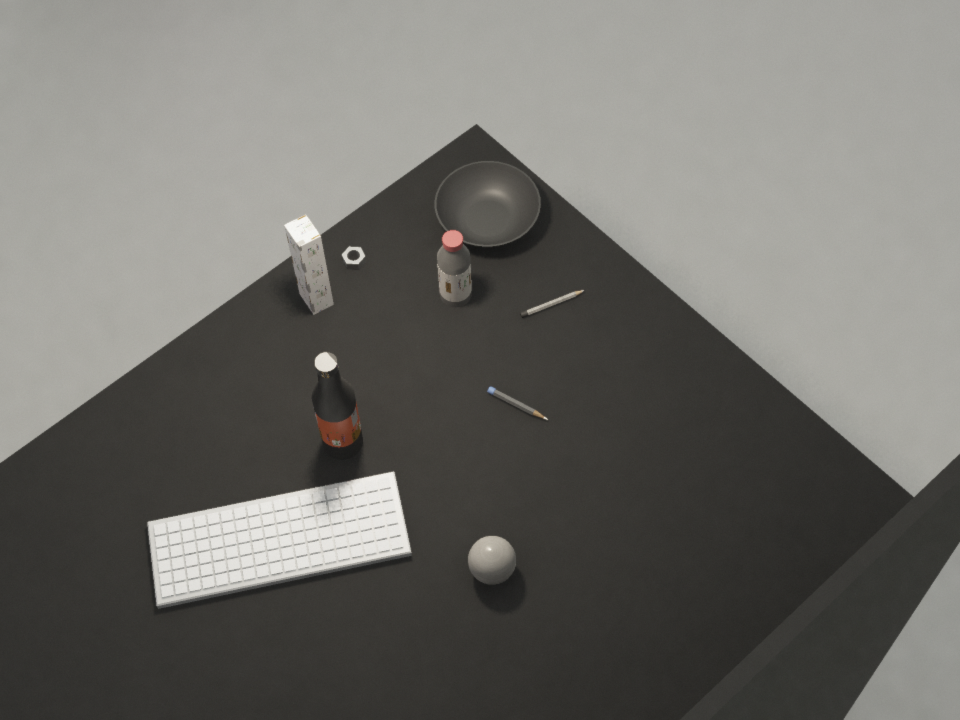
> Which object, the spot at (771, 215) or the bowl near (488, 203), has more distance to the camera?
the spot at (771, 215)
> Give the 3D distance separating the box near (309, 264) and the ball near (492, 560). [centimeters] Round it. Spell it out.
fifty-two centimetres
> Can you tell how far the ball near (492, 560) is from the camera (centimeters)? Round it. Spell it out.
one hundred ninety-nine centimetres
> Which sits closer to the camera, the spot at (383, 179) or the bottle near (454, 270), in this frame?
the bottle near (454, 270)
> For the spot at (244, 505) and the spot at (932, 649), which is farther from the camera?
the spot at (932, 649)
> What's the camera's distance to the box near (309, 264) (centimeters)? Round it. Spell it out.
two hundred seventeen centimetres
